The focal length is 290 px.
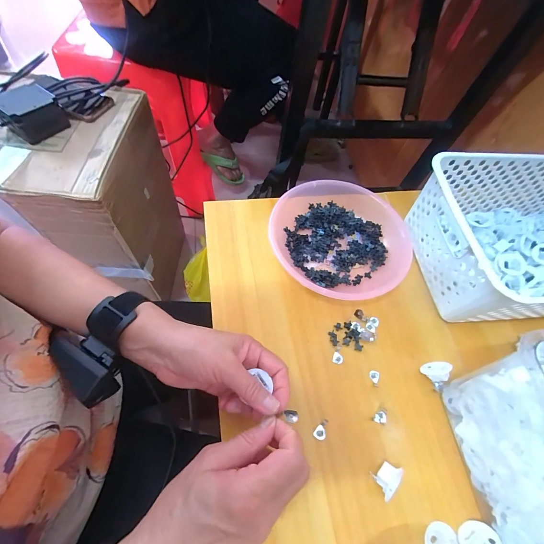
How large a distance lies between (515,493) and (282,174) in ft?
1.921

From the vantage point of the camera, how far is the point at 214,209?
1.407 feet

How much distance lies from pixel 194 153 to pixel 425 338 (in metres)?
0.763

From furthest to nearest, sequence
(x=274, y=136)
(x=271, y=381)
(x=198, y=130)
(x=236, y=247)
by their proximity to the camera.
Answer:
(x=274, y=136) → (x=198, y=130) → (x=236, y=247) → (x=271, y=381)

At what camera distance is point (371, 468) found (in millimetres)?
292

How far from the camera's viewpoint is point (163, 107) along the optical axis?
70.2 cm

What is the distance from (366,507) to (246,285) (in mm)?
265

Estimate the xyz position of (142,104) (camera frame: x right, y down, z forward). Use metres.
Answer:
(-0.250, -0.323, 0.553)

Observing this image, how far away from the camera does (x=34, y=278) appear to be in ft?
0.916

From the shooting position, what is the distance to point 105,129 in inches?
19.54

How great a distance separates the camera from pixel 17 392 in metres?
0.235

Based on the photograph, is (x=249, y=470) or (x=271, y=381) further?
(x=271, y=381)

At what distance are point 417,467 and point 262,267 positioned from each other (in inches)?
11.25

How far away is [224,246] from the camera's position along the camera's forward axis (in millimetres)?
395

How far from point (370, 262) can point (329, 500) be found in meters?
0.281

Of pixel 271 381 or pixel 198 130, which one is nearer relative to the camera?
pixel 271 381

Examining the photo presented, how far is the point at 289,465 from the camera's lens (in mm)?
207

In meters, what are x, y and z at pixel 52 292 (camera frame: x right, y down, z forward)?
(-0.213, 0.020, 0.278)

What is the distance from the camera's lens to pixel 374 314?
0.373m

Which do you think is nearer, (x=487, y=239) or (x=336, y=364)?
(x=336, y=364)

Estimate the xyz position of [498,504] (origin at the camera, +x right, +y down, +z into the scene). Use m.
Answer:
(0.212, 0.217, 0.268)

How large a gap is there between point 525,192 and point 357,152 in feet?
2.973

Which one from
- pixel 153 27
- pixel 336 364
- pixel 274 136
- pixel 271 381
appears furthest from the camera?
pixel 274 136
